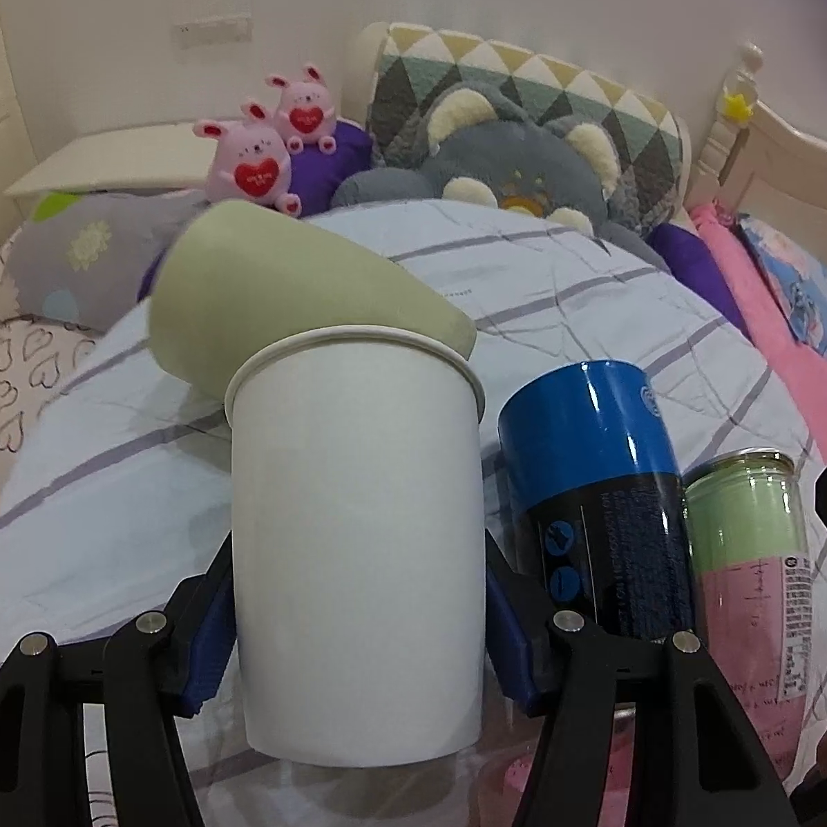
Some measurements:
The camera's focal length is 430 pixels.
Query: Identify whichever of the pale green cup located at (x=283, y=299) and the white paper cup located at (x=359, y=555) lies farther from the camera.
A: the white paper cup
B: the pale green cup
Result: B
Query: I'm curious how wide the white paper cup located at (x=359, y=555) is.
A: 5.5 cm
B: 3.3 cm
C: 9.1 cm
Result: A
